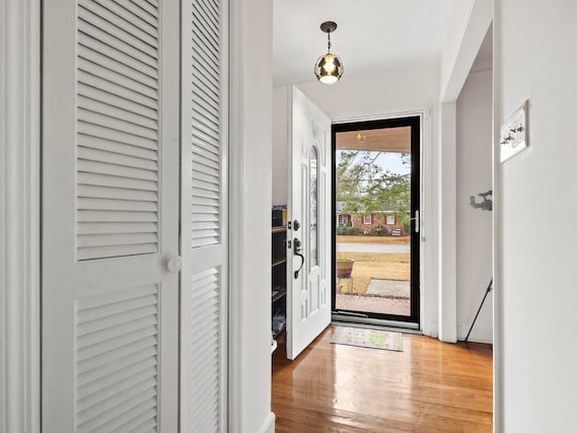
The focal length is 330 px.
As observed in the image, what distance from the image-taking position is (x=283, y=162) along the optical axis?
3483 millimetres

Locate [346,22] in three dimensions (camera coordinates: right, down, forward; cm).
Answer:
(43, -143, 246)

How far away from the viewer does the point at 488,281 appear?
3.00 m

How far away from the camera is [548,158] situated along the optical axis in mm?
812

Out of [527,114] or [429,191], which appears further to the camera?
[429,191]

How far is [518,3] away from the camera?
101 cm

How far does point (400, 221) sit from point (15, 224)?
330cm

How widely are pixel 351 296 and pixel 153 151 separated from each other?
3.11 metres

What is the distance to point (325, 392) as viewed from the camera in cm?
212

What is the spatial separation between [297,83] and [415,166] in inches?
60.7

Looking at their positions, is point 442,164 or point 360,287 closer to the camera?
point 442,164

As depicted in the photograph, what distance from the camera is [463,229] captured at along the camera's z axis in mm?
3065

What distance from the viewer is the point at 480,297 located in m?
3.03

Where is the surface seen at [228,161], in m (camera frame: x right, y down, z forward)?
(-0.24, -0.22, 1.33)

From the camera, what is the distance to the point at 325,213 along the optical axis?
331cm

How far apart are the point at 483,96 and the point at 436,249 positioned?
148 cm

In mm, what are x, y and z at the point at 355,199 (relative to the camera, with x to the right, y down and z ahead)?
(729, -188, 3603)

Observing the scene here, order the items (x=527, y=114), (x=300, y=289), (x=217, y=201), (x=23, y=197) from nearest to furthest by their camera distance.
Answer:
(x=23, y=197) < (x=527, y=114) < (x=217, y=201) < (x=300, y=289)

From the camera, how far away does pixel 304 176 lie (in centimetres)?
284

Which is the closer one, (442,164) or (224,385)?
(224,385)

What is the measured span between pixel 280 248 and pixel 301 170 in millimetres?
925

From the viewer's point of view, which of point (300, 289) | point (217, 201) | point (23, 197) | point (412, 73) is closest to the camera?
point (23, 197)

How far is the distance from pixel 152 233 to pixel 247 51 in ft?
3.04
